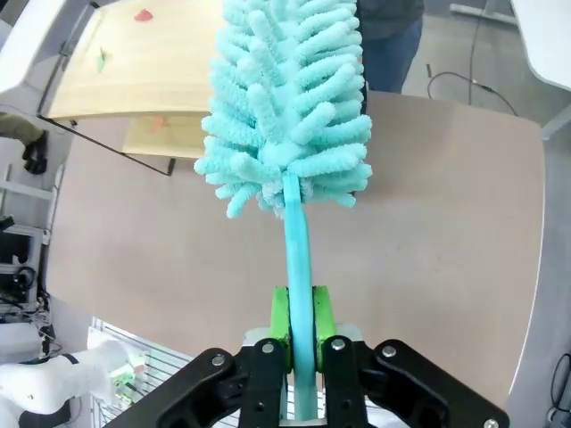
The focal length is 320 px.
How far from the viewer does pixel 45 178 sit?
6.737ft

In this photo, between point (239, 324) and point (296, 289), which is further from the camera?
point (239, 324)

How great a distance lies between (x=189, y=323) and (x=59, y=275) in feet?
1.49

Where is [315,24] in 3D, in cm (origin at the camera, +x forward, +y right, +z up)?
(14.7, 1.5, 10.3)

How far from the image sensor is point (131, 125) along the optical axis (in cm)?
53.4

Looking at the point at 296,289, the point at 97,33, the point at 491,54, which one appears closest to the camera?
the point at 296,289

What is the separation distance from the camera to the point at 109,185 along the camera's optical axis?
28.60 inches

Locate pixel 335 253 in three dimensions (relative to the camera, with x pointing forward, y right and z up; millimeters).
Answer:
(580, 91, -61)

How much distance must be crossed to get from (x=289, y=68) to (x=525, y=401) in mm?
1713

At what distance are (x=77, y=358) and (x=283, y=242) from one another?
0.62m

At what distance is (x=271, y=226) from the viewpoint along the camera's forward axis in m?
0.61

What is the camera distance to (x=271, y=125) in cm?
14.0

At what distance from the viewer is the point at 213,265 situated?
632mm

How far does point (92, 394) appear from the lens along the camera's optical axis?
69.0cm

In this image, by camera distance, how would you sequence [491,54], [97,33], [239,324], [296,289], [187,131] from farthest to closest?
[491,54]
[239,324]
[187,131]
[97,33]
[296,289]

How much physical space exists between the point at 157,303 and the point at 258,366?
0.62 metres

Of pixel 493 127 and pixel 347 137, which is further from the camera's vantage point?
pixel 493 127

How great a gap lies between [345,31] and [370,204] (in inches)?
17.89

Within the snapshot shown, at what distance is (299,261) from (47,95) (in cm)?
45.4

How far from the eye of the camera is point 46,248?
6.303ft

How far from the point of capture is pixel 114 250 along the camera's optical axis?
2.295 feet

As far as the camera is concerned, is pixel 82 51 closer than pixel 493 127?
Yes

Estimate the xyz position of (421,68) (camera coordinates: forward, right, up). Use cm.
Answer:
(136.4, 66.8, 75.1)
